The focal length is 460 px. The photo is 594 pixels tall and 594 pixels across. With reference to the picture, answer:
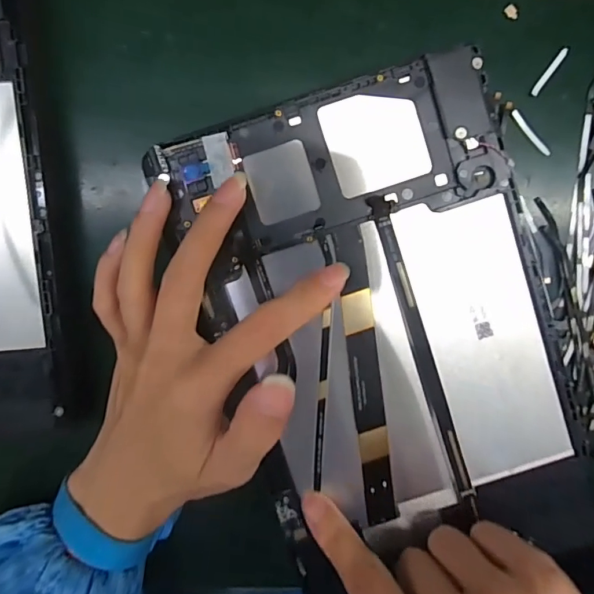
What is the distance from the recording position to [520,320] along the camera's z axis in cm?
21.6

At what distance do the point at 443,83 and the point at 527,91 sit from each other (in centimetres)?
8.9

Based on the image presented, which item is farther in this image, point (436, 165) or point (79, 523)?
point (79, 523)

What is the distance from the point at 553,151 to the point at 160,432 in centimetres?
24.8

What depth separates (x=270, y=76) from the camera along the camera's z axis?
0.239 meters

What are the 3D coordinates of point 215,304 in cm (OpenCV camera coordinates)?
(-3.6, 0.2, 20.5)

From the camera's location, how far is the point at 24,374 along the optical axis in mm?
235

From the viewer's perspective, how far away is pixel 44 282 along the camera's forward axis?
8.96 inches

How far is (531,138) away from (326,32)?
127mm

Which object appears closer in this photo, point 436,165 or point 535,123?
point 436,165

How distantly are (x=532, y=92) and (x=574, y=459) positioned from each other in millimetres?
190

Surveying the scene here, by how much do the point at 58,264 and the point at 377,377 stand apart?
0.549ft

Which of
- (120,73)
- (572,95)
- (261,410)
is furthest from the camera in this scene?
(572,95)

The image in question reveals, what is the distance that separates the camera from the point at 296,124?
0.192m

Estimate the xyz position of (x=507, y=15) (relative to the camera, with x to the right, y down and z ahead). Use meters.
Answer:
(0.115, -0.154, 0.235)

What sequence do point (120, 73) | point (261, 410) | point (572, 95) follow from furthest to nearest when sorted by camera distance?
point (572, 95)
point (120, 73)
point (261, 410)

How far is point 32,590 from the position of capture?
0.223m

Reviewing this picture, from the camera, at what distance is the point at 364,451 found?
22.3 cm

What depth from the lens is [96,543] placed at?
232mm

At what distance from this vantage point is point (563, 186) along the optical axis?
0.835 feet

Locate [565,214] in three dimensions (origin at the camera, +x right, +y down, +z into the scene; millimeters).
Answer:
(152, -48, 257)

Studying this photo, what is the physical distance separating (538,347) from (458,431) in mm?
54
